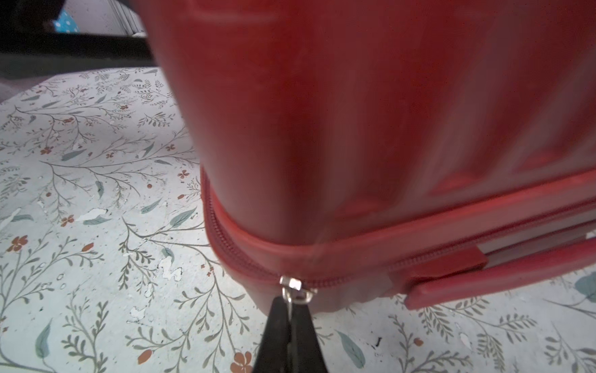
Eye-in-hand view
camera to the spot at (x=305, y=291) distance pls About 3.5in.
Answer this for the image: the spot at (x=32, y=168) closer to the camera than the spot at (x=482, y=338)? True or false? False.
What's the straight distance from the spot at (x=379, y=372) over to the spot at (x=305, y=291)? About 5.1in.
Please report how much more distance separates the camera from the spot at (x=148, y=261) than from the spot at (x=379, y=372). About 1.9in.
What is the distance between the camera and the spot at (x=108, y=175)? About 11.0in.
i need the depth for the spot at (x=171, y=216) About 9.6in.
